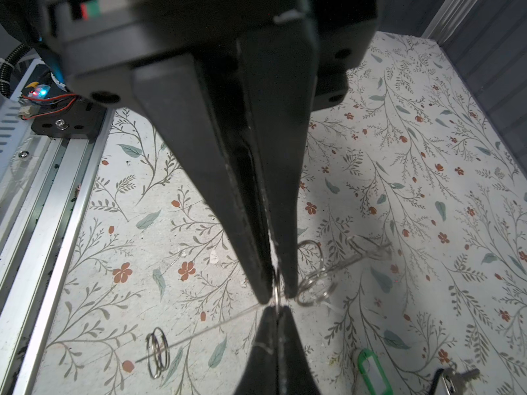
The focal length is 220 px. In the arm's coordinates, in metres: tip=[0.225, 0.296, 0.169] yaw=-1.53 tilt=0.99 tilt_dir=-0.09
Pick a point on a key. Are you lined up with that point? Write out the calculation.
Key: pixel (451, 381)
Spot straight below the gripper: (245, 323)
Gap right in the picture ≈ 0.224 m
Gap up in the picture ≈ -0.054 m
Picture right, in the arm's axes = (cos(yaw), sin(yaw)) = (cos(-1.53), sin(-1.53)) = (0.041, -0.999)
Picture up, in the arm's axes = (-sin(yaw), cos(yaw)) = (0.999, 0.041)
Move = gap right × picture right + gap up × picture up = 0.224 × (0.041, -0.999) + (-0.054) × (0.999, 0.041) = (-0.045, -0.226) m
Target = tip + move = (0.225, 0.296) + (-0.045, -0.226) = (0.180, 0.070) m
Length of the move = √((-0.045)² + (-0.226)²) = 0.230 m
Lined up (within 0.02 m)? 0.230 ≥ 0.02, so no
